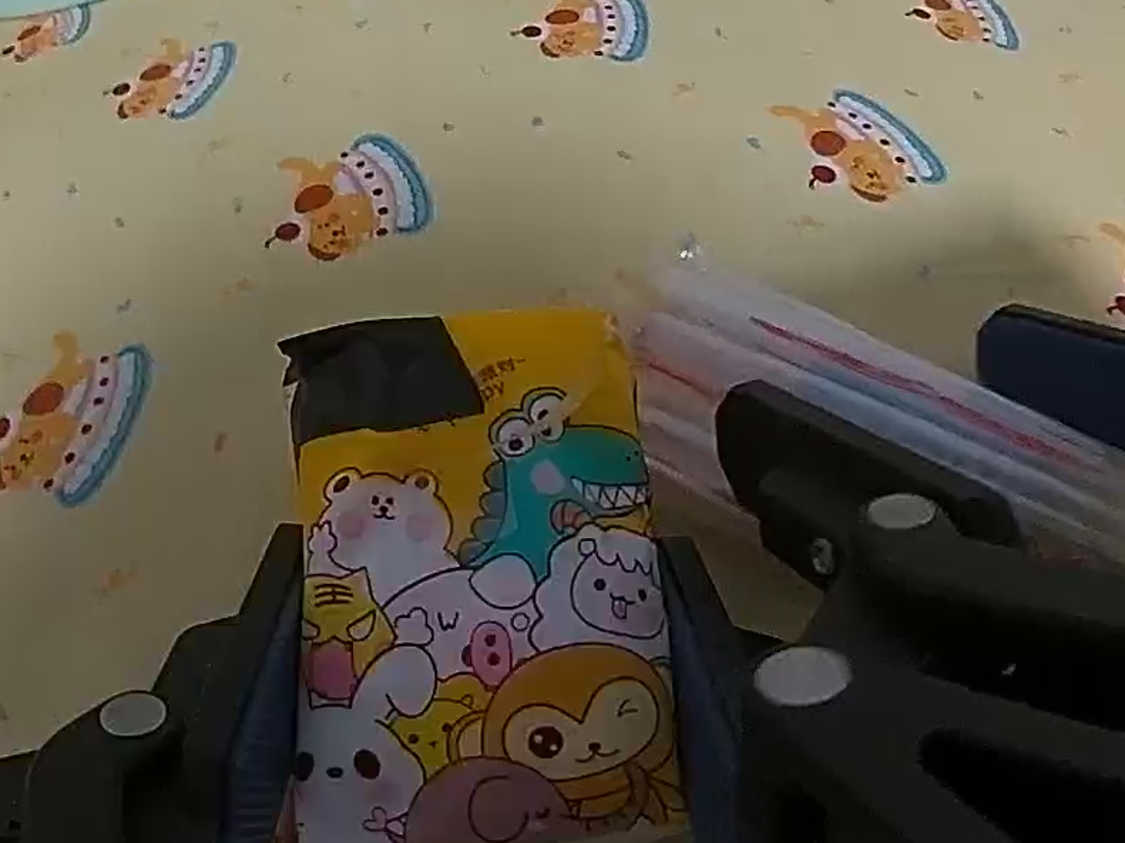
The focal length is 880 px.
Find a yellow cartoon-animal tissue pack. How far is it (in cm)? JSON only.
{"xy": [486, 658], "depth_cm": 9.6}
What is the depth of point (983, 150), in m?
0.183
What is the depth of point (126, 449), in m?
0.152
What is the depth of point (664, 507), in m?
0.135
